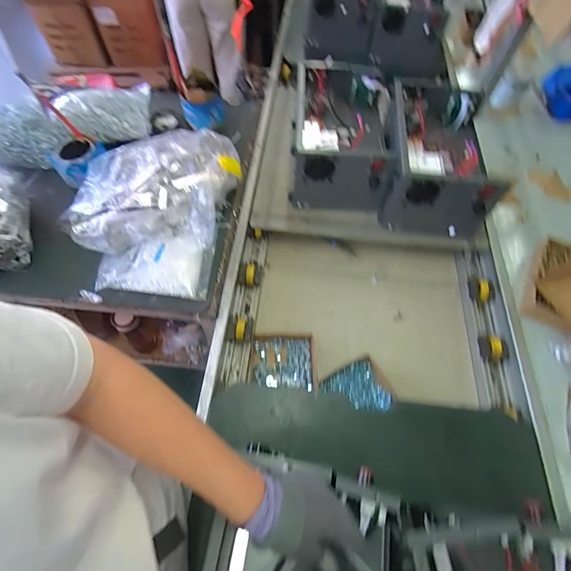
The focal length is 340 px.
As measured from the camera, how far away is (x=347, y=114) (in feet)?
3.070

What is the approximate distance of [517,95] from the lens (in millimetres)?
1048

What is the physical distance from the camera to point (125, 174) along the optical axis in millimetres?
765

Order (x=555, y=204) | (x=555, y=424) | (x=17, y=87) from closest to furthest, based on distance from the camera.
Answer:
(x=555, y=424), (x=17, y=87), (x=555, y=204)

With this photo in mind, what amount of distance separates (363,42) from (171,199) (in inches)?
38.32

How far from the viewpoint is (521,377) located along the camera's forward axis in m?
0.698

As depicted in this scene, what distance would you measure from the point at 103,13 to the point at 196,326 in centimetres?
194.7

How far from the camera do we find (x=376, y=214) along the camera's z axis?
867 mm

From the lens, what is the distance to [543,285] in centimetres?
71.8

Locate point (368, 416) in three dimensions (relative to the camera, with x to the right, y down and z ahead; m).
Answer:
(0.151, 0.240, 0.613)

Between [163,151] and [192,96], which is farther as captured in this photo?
[192,96]

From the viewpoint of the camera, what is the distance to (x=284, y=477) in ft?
1.322

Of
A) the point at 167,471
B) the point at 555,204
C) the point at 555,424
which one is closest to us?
the point at 167,471

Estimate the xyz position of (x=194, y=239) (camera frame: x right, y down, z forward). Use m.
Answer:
(-0.200, -0.100, 0.737)

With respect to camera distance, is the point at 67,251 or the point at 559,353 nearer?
the point at 559,353

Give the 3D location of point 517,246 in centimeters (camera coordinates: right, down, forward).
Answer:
(60.9, -10.2, 88.2)

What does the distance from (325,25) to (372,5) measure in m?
0.176

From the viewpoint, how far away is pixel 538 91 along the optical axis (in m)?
1.085

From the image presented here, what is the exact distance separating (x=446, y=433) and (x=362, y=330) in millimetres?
277

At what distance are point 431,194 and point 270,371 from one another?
0.526 metres

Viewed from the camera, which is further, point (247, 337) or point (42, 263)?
point (42, 263)

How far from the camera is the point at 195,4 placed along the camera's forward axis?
147.5 cm

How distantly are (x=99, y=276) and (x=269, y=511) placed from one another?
24.41 inches
